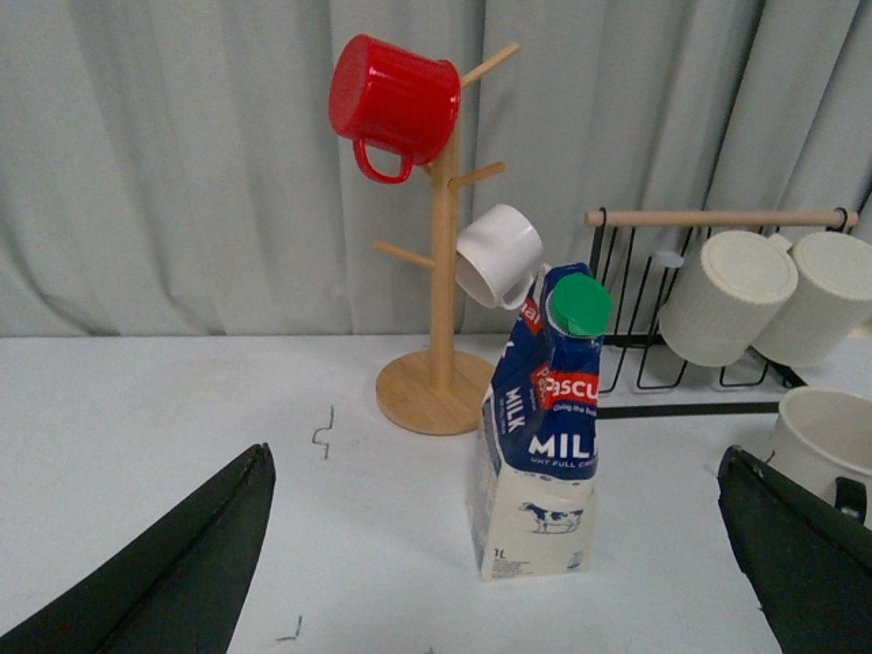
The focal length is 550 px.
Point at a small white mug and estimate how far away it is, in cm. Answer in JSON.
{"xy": [730, 289], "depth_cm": 41.8}
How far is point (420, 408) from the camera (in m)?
0.51
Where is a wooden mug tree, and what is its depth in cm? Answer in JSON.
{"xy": [428, 388], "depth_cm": 52.8}
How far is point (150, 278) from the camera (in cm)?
56.5
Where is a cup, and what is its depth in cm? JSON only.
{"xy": [395, 98], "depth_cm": 35.2}
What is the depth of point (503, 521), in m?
0.33
